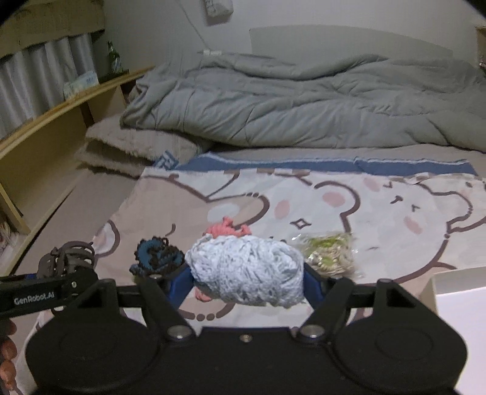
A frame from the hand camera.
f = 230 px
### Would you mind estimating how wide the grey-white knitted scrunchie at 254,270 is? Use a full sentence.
The real-world width of the grey-white knitted scrunchie at 254,270 is close to 3.9 cm.

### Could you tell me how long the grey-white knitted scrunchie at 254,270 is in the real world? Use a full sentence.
At full length, the grey-white knitted scrunchie at 254,270 measures close to 6.2 cm.

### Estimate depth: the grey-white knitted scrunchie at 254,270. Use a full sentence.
The depth at the grey-white knitted scrunchie at 254,270 is 11.3 cm.

